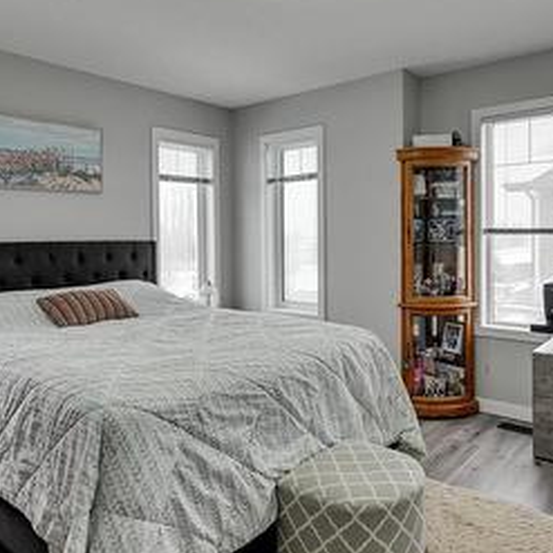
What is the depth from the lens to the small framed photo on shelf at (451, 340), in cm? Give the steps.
Edge pixels: (454, 321), (451, 354)
Actual size parallel to the image plane ≈ 24.3 cm
Size in pixels = √((454 - 451)² + (354 - 321)²) = 33 px
Focal length ≈ 520 px
Depth = focal length · actual size / size in pixels = 520 · 24.3 / 33 = 382.9 cm
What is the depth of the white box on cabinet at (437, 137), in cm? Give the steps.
Edge pixels: (411, 141), (462, 138)
Actual size parallel to the image plane ≈ 36.9 cm
Size in pixels = √((462 - 411)² + (141 - 138)²) = 51 px
Depth = focal length · actual size / size in pixels = 520 · 36.9 / 51 = 376.2 cm
